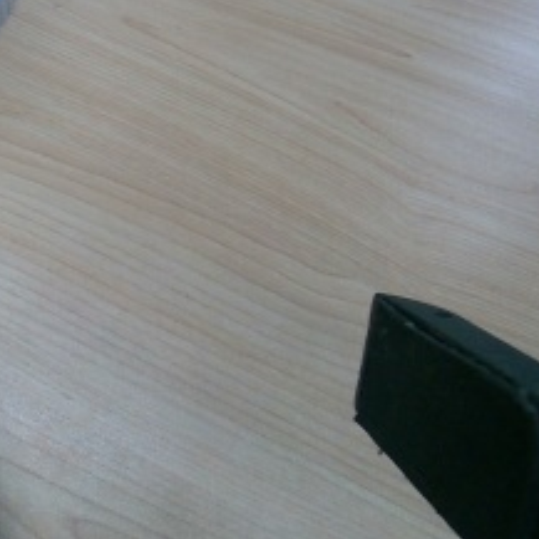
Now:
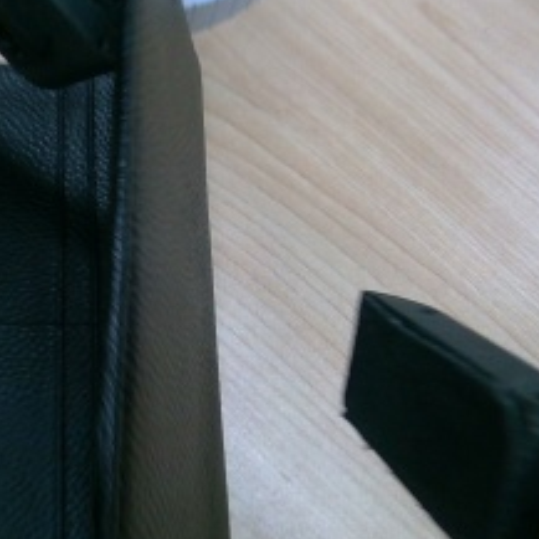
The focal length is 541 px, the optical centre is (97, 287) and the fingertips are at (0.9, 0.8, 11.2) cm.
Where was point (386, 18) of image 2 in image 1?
[98, 33]
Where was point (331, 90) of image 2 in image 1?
[61, 90]
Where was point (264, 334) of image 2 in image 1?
[50, 293]
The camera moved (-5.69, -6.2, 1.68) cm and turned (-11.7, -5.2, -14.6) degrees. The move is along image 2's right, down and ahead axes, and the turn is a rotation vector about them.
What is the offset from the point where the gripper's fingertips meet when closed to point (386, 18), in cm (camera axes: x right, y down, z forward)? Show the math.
Match in image 1: (98, 33)
Lens distortion: small
Without the rotation = (98, 33) rotated by (11.7, 5.2, 14.6) degrees = (239, -104)
Shift in x = 239 − 386 = -147 px
Pixels from centre = 239 − 97 = 142 px
Depth = (focal length × move right − pixels from centre × move ahead) ÷ shift = (541 × (-5.69) − 142 × 1.68) ÷ (-147) = (-3078.29 − 238.56) ÷ (-147) = -3316.85 ÷ (-147) = 22.6 cm
Right of the camera ≈ 12.2 cm
Down from the camera ≈ -11.4 cm
From the fingertips = (right, down, depth) − fingertips = (12.2, -11.4, 22.6) − (0.9, 0.8, 11.2) = (11.3, -12.2, 11.4) cm
Would the fingertips close on that exact spot? no
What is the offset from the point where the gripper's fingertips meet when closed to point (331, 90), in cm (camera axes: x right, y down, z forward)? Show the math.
Match in image 1: (61, 90)
Lens distortion: small
Without the rotation = (61, 90) rotated by (11.7, 5.2, 14.6) degrees = (180, -43)
Shift in x = 180 − 331 = -151 px
Pixels from centre = 180 − 97 = 83 px
Depth = (focal length × move right − pixels from centre × move ahead) ÷ shift = (541 × (-5.69) − 83 × 1.68) ÷ (-151) = (-3078.29 − 139.44) ÷ (-151) = -3217.73 ÷ (-151) = 21.3 cm
Right of the camera = (x − centre x) × depth ÷ focal length = (331 − 97) × 21.3 ÷ 541 = 9.2 cm
Down from the camera = (y − centre y) × depth ÷ focal length = (90 − 287) × 21.3 ÷ 541 = -7.8 cm
From the fingertips = (right, down, depth) − fingertips = (9.2, -7.8, 21.3) − (0.9, 0.8, 11.2) = (8.3, -8.6, 10.1) cm
Would the fingertips close on that exact spot? no
